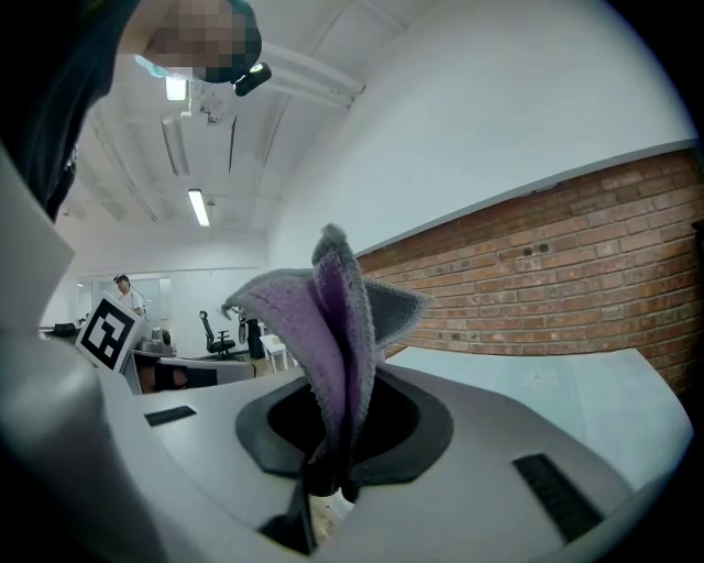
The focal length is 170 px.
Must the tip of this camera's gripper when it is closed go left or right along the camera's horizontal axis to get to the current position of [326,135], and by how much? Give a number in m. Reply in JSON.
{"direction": "left", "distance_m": 0.267}

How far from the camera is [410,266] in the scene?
97.0 cm

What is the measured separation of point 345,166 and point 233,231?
3256mm

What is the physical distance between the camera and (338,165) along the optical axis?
1276 millimetres

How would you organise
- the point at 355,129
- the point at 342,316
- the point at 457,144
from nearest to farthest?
the point at 342,316
the point at 457,144
the point at 355,129

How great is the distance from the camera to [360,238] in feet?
3.647

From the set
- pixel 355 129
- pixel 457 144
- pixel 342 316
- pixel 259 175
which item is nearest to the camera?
pixel 342 316

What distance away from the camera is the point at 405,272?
1005mm

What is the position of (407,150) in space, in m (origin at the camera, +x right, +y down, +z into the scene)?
(0.302, -0.700, 0.746)

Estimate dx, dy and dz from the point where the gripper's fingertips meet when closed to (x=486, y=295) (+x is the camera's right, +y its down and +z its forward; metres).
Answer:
(0.625, 0.024, 0.531)

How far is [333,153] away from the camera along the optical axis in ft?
4.351

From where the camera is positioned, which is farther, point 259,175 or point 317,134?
point 259,175

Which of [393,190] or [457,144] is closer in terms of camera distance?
[457,144]

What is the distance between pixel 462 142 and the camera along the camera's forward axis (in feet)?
1.715

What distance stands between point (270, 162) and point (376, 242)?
2211mm

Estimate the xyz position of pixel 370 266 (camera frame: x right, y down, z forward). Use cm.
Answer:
(13.8, -9.0, 124.6)

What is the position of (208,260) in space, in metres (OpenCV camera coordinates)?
(-2.961, -0.382, 2.795)

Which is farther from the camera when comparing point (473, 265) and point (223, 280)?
point (223, 280)

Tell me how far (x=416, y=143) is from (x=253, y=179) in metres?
2.575

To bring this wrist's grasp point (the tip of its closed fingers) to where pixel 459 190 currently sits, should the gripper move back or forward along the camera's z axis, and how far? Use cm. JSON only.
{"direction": "forward", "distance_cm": 48.3}

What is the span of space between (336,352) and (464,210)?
2.656 feet

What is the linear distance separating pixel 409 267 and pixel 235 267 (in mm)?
3524

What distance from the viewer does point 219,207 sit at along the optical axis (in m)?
2.488

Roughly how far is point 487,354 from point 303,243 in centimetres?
192.9

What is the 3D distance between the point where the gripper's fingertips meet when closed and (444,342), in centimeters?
90.3

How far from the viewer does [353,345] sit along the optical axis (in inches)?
2.97

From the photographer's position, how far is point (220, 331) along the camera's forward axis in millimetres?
2588
